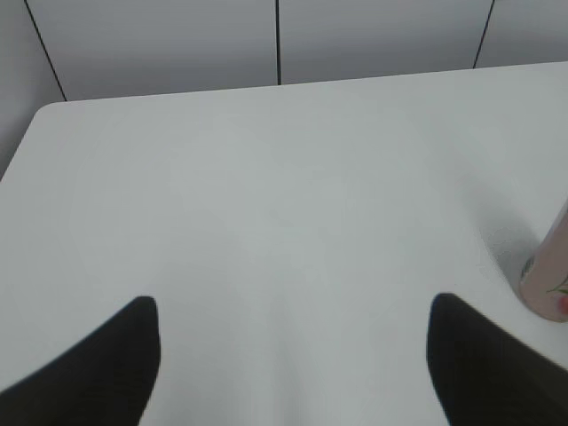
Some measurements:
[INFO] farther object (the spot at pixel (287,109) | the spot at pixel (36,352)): the spot at pixel (287,109)
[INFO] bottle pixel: (552,282)
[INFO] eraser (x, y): not in this picture
